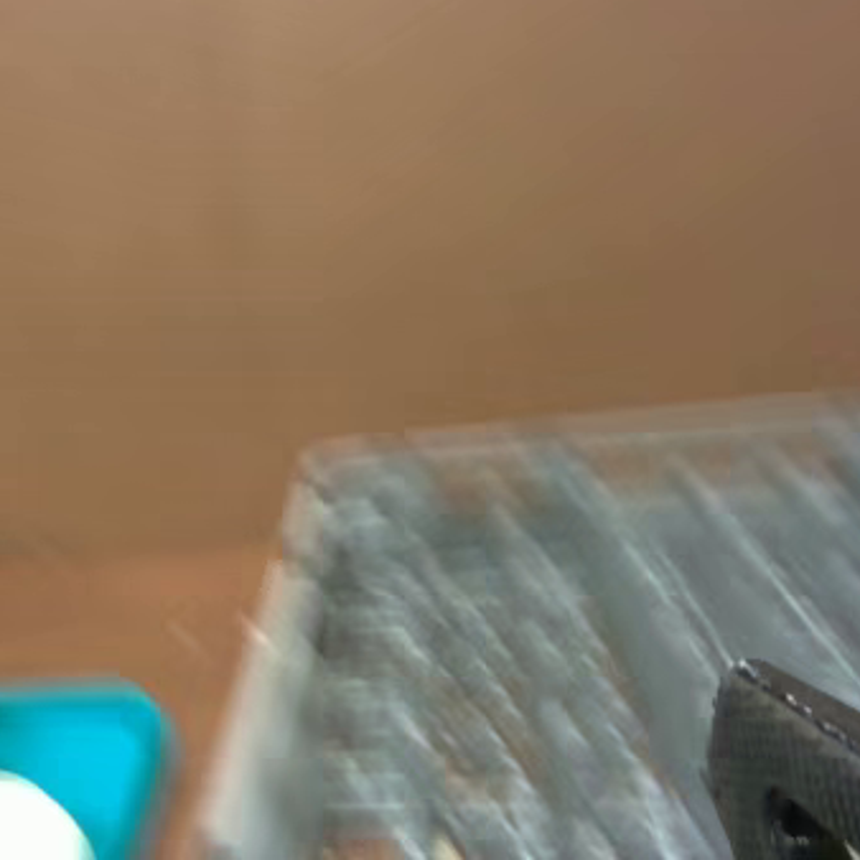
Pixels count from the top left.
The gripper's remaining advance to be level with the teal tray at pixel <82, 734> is 0.28 m.
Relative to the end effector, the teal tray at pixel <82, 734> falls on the left.
